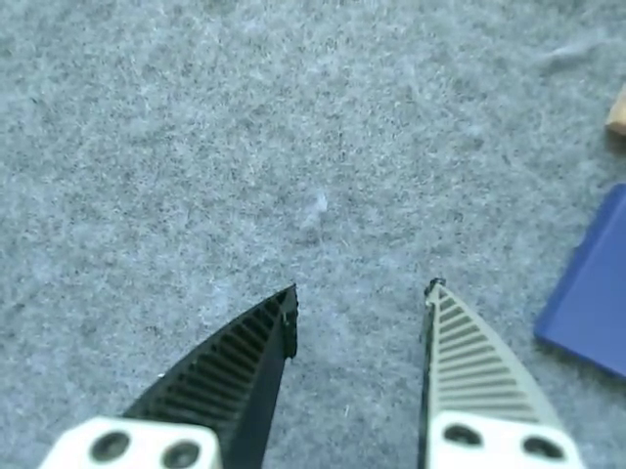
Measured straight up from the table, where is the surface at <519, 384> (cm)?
Its height is 4.5 centimeters.

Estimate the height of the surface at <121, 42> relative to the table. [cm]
It's 0.0 centimeters up.

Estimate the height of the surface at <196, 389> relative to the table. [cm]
Its height is 5.4 centimeters.

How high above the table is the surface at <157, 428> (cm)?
Its height is 6.9 centimeters.

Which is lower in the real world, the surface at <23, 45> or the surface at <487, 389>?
The surface at <23, 45> is lower.

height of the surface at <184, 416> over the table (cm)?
Its height is 6.2 centimeters.

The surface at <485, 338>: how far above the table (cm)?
It's 3.1 centimeters up.

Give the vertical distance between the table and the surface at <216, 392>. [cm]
It's 5.4 centimeters up.

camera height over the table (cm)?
The camera is at 13.6 centimeters.

